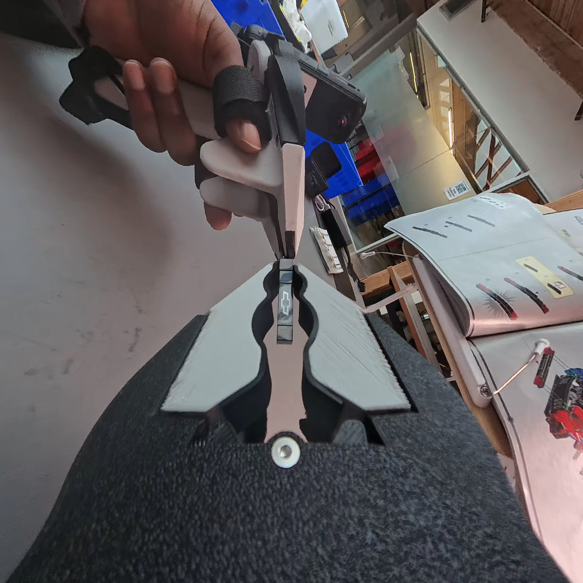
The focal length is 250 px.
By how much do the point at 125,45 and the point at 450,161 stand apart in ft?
15.940

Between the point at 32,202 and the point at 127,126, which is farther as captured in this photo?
the point at 127,126

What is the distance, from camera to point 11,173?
131mm

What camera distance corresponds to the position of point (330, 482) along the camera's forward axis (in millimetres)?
48

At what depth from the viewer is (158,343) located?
163 millimetres

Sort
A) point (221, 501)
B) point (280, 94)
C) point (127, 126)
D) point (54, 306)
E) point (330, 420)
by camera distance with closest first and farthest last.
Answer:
1. point (221, 501)
2. point (330, 420)
3. point (54, 306)
4. point (280, 94)
5. point (127, 126)

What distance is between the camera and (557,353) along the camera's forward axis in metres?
0.292

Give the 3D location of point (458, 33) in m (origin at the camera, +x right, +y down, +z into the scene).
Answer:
(2.757, -4.246, 4.189)

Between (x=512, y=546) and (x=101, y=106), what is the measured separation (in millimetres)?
250

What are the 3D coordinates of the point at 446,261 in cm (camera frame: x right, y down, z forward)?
(20.8, -4.0, 34.2)

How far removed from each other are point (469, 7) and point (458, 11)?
0.155 metres

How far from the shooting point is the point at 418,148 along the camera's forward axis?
4.205 meters

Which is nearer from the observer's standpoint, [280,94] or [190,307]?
[280,94]

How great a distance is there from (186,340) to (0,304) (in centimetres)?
9.9

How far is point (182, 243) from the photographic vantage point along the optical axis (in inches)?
8.40

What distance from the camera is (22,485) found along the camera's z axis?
0.319 feet

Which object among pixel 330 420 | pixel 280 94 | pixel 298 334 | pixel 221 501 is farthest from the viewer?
pixel 298 334

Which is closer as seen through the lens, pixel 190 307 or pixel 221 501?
pixel 221 501

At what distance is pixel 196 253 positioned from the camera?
0.732 ft

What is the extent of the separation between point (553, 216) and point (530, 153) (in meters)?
4.322

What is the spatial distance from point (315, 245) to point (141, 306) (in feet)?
1.269

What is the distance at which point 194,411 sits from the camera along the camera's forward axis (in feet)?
0.207

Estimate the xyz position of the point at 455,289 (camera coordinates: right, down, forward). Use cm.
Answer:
(19.9, -0.2, 31.0)
